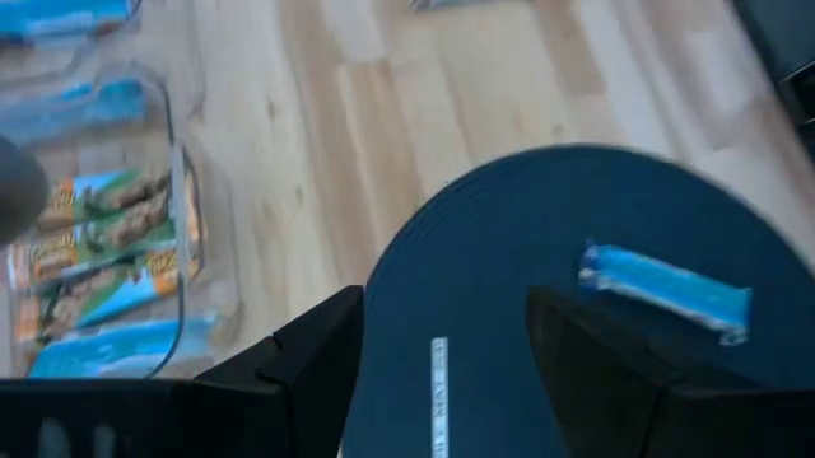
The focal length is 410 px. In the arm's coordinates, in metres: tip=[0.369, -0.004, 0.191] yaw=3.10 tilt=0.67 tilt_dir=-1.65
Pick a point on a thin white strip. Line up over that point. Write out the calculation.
Thin white strip: at (438, 381)
Where the gripper would land: (418, 345)
Offset right in the image: about 0.013 m
Offset up in the image: about -0.023 m
Image right, in the arm's axes = (cos(yaw), sin(yaw)) = (cos(3.10), sin(3.10)) = (-0.999, 0.042)
Image up, in the arm's axes = (-sin(yaw), cos(yaw)) = (-0.042, -0.999)
Move = offset right * image right + offset up * image up = 0.013 * (-0.999, 0.042) + (-0.023) * (-0.042, -0.999) = (-0.012, 0.024) m
New position = tip + move = (0.369, -0.004) + (-0.012, 0.024) = (0.357, 0.020) m
Length of the move = sqrt((-0.012)^2 + 0.024^2) = 0.027 m
Lined up to begin with (within 0.02 m)? 0.027 >= 0.02, so no
